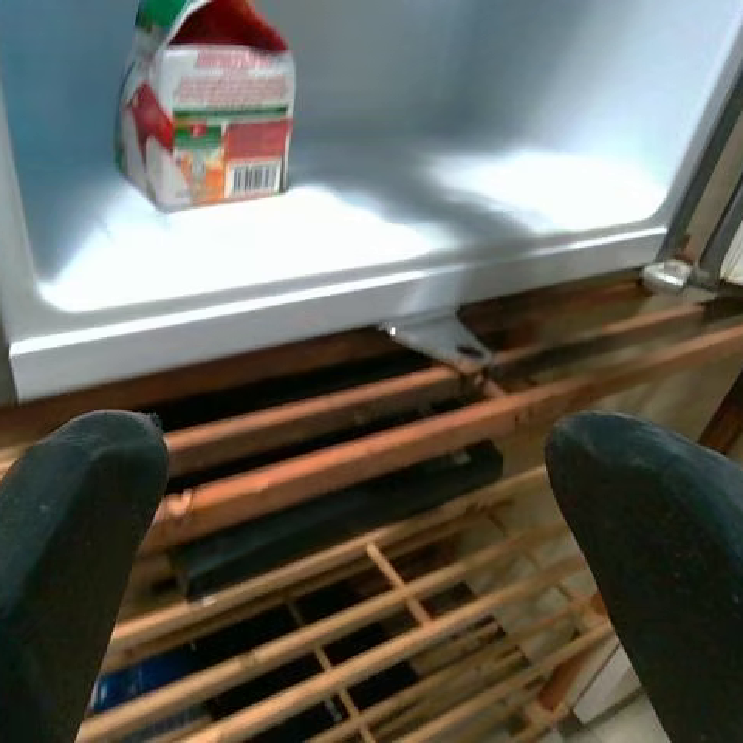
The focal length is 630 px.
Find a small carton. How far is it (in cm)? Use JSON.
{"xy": [206, 104], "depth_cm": 29.3}
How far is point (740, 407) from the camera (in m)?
0.49
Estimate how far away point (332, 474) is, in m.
0.27
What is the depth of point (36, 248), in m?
0.26
